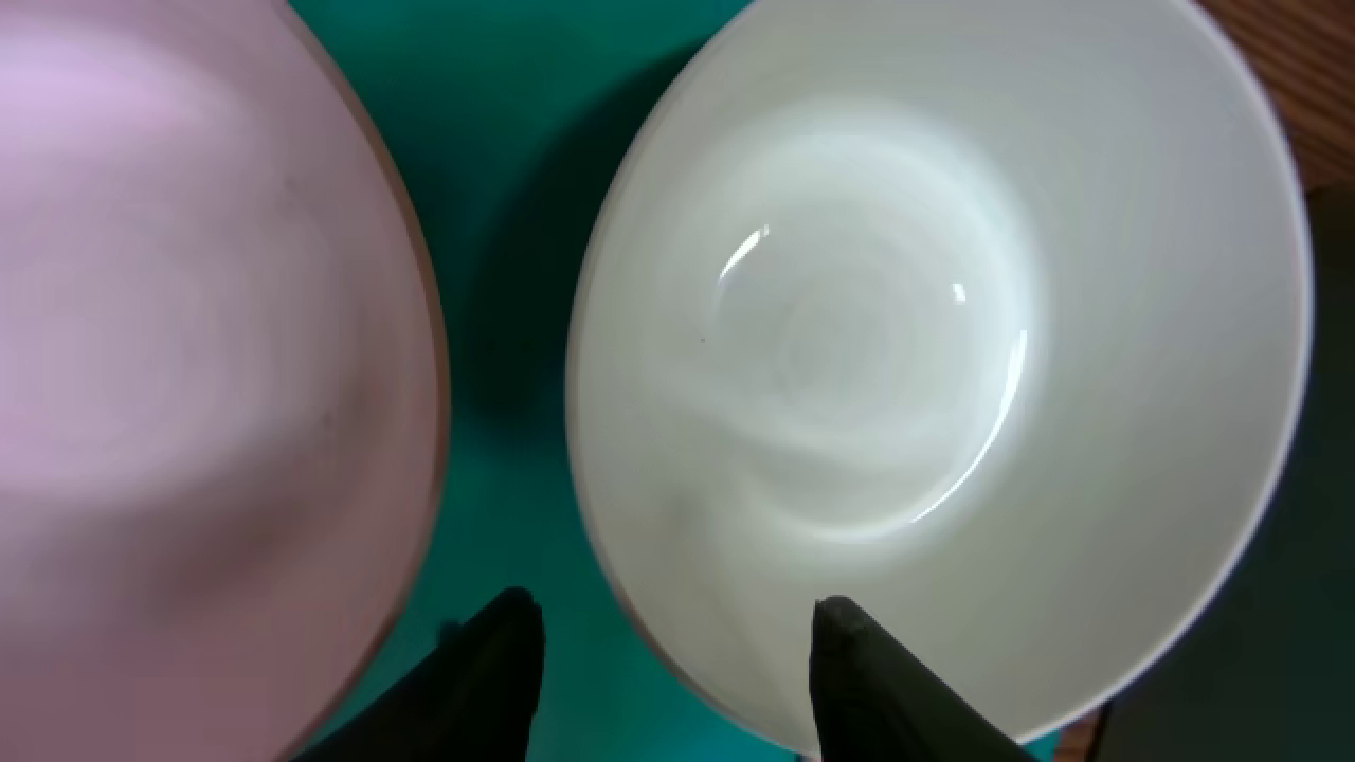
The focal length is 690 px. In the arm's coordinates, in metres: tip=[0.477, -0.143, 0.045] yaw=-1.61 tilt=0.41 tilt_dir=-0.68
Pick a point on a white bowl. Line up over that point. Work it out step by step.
White bowl: pixel (932, 316)
Going straight down, the gripper lands at: (672, 625)
Gap right in the picture ≈ 0.064 m
Gap up in the picture ≈ 0.042 m
Picture right, in the arm's axes = (cos(yaw), sin(yaw)) = (cos(-1.61), sin(-1.61)) = (-0.039, -0.999)
Picture up, in the arm's axes = (-sin(yaw), cos(yaw)) = (0.999, -0.039)
Move = gap right × picture right + gap up × picture up = 0.064 × (-0.039, -0.999) + 0.042 × (0.999, -0.039) = (0.039, -0.066) m
Goal = tip + move = (0.477, -0.143) + (0.039, -0.066) = (0.516, -0.209) m
Length of the move = √(0.039² + (-0.066)²) = 0.077 m
Lined up before the move (within 0.02 m)? 0.077 ≥ 0.02, so no
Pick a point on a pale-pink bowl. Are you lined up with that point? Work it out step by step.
Pale-pink bowl: pixel (168, 316)
Going straight down, the gripper lands at: (672, 625)
Gap right in the picture ≈ -0.074 m
Gap up in the picture ≈ 0.041 m
Picture right, in the arm's axes = (cos(yaw), sin(yaw)) = (cos(-1.61), sin(-1.61)) = (-0.039, -0.999)
Picture up, in the arm's axes = (-sin(yaw), cos(yaw)) = (0.999, -0.039)
Move = gap right × picture right + gap up × picture up = -0.074 × (-0.039, -0.999) + 0.041 × (0.999, -0.039) = (0.044, 0.072) m
Goal = tip + move = (0.477, -0.143) + (0.044, 0.072) = (0.521, -0.071) m
Length of the move = √(0.044² + 0.072²) = 0.084 m
Lined up (within 0.02 m)? 0.084 ≥ 0.02, so no
